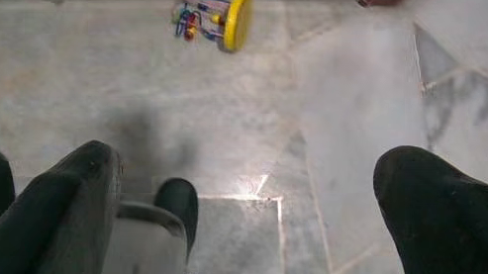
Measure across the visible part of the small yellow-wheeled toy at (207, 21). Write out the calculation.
Actual size ≈ 12.4 cm
Opposite edges: (173, 21), (248, 22)
Apparent size = √((248 - 173)² + (22 - 21)²) = 75 px
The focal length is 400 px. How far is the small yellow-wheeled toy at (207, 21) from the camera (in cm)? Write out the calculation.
Depth = focal length · actual size / apparent size = 400 · 12.4 / 75 = 66.1 cm
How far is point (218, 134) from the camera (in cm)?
64.9
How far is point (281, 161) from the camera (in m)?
0.646
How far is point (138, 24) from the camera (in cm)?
65.9
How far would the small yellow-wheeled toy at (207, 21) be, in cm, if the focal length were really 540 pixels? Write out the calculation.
Depth = focal length · actual size / apparent size = 540 · 12.4 / 75 = 89.3 cm
